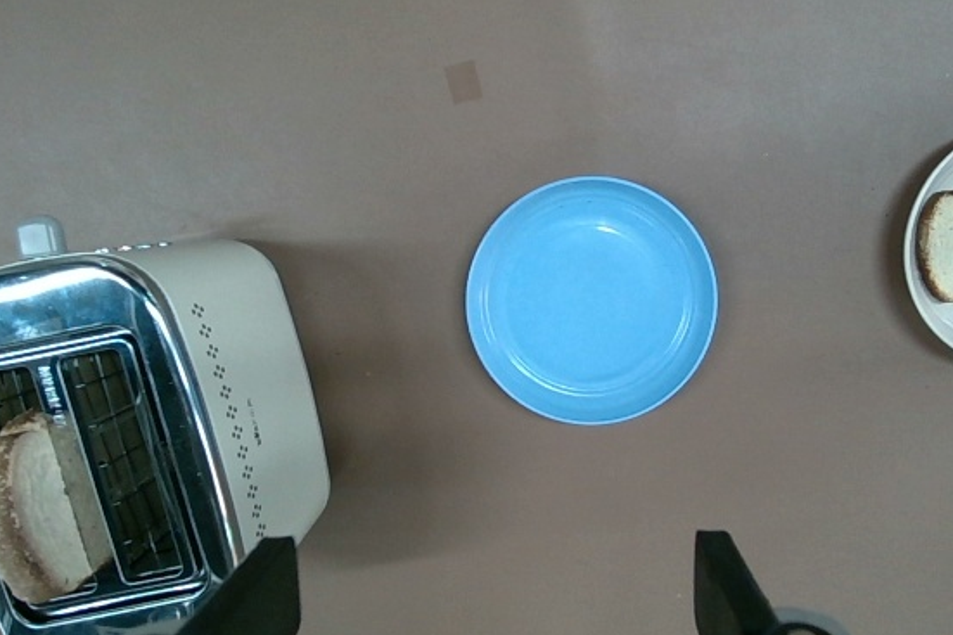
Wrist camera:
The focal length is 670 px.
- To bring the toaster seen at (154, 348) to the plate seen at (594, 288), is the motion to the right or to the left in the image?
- Right
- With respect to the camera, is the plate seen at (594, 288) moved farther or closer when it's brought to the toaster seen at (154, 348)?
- Closer
